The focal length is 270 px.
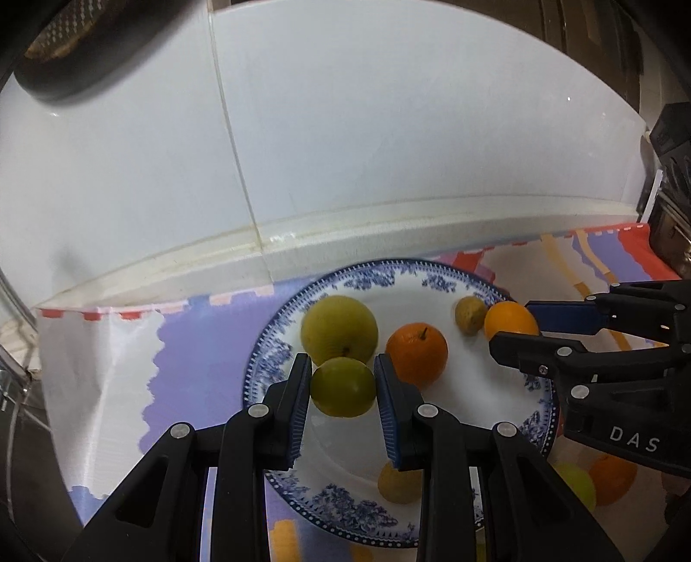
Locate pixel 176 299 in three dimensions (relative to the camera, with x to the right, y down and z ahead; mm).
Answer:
(-163, 6, 225)

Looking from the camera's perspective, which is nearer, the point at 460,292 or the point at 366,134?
the point at 366,134

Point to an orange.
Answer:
(613, 480)

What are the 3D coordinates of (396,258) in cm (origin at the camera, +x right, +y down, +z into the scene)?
(4.9, -3.2, 23.7)

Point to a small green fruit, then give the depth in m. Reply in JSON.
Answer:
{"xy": [343, 387], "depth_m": 0.102}

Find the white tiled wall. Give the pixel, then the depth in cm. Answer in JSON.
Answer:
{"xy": [389, 130], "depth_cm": 17.4}

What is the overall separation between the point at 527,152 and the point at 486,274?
0.141 meters

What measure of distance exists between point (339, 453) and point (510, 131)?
0.977 ft

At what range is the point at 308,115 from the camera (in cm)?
15.7

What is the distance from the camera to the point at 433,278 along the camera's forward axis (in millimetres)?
221

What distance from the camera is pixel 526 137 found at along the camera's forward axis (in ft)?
0.600

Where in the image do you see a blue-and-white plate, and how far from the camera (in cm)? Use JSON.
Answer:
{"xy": [432, 277], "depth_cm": 22.1}

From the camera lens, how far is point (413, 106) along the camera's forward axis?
0.529 feet

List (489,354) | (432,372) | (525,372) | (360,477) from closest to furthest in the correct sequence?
(525,372) < (360,477) < (432,372) < (489,354)

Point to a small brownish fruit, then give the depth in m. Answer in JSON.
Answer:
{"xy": [471, 314], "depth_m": 0.177}

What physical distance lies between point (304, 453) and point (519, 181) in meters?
0.312

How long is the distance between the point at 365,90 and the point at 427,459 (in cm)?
21.1

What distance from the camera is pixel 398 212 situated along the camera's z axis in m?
0.227

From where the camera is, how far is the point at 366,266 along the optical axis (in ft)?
0.769

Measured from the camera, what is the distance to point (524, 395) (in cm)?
13.8

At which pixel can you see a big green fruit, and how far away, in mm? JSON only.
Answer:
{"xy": [339, 331], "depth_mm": 154}

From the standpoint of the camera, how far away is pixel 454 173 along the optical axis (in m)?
0.208

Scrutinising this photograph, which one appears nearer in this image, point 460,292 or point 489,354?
point 489,354
